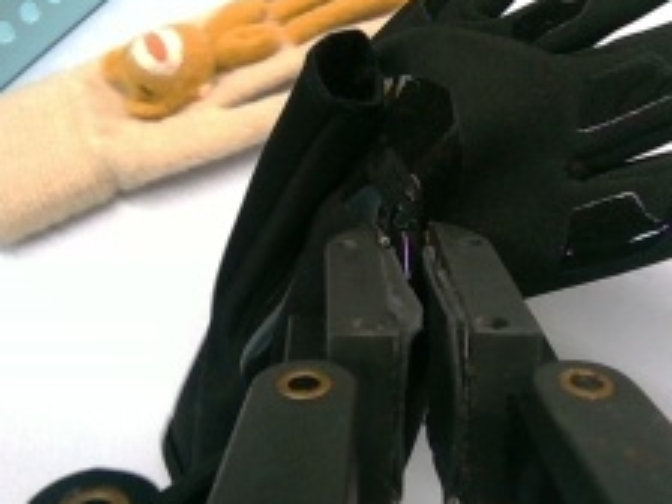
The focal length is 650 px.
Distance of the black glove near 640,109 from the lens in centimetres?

The camera is 9.1 centimeters from the black glove near 640,109.

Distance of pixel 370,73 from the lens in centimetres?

The camera is 9.7 centimeters from pixel 370,73.

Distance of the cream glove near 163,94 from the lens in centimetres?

The camera is 25.6 centimeters from the cream glove near 163,94.

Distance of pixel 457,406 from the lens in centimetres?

The camera is 7.6 centimeters from pixel 457,406.

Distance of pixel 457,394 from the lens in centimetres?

The camera is 7.7 centimeters from pixel 457,394.

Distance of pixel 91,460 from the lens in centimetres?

The camera is 20.9 centimeters from pixel 91,460.

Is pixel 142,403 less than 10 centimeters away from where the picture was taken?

no

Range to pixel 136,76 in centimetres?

Roughly 25.4 centimeters.

